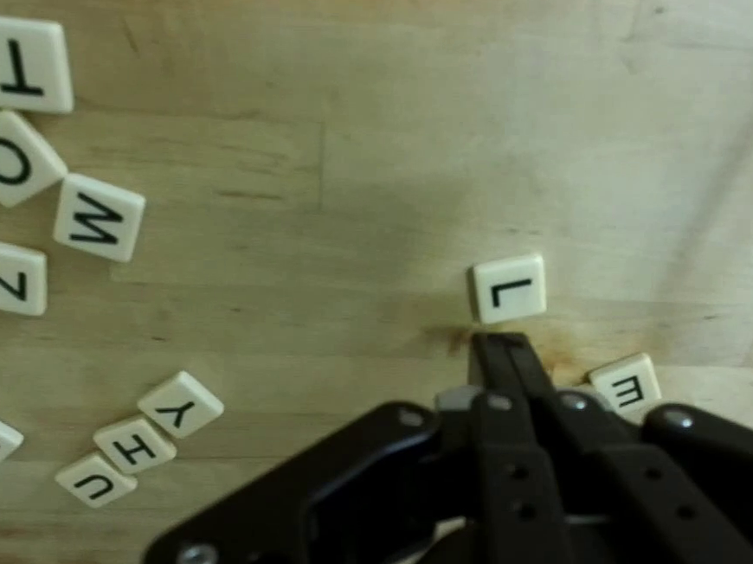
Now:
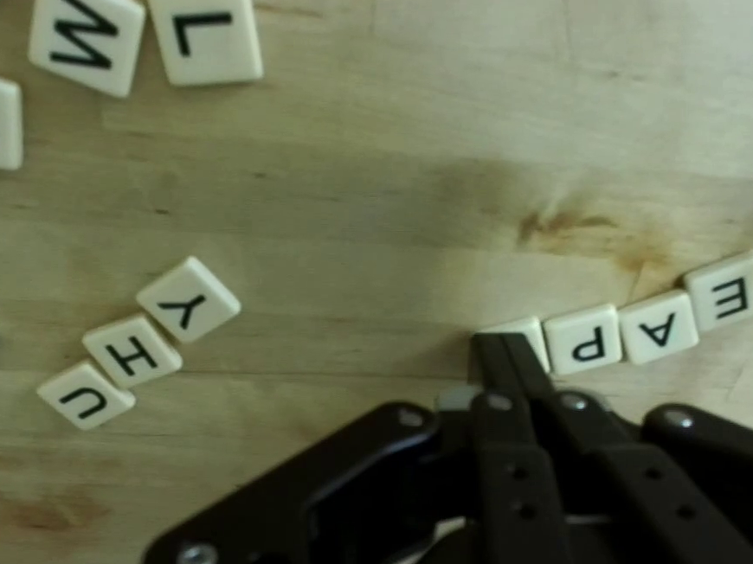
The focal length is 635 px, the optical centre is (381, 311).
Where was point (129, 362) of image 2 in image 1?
[132, 454]
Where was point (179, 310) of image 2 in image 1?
[173, 414]
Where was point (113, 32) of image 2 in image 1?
[119, 219]
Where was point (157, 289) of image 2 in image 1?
[154, 398]
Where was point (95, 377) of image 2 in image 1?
[104, 466]
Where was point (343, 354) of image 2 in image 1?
[311, 440]
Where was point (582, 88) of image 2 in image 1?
[490, 241]
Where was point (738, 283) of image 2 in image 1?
[633, 379]
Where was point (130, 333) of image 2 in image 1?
[132, 432]
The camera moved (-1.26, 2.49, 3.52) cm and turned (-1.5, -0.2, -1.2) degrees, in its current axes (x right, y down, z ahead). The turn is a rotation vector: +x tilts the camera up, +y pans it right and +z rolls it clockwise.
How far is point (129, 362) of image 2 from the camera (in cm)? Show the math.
In image 1: (132, 454)
Lens distortion: small
With the camera's turn undone = (132, 454) rotated by (1.5, 0.2, 1.2) degrees = (133, 431)
Disparity in y = 431 - 362 = 69 px
Pixels from centre = 431 - 311 = 120 px
Depth = (focal length * move down - pixels from centre * move ahead) / disparity = (635 * 2.49 - 120 * 3.52) / 69 = (1581.15 - 422.4) / 69 = 1158.75 / 69 = 16.8 cm
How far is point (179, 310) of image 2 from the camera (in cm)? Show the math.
In image 1: (173, 414)
Lens distortion: small
With the camera's turn undone = (173, 414) rotated by (1.5, 0.2, 1.2) degrees = (174, 393)
Disparity in y = 393 - 310 = 83 px
Pixels from centre = 393 - 311 = 82 px
Depth = (focal length * move down - pixels from centre * move ahead) / disparity = (635 * 2.49 - 82 * 3.52) / 83 = (1581.15 - 288.64) / 83 = 1292.51 / 83 = 15.6 cm
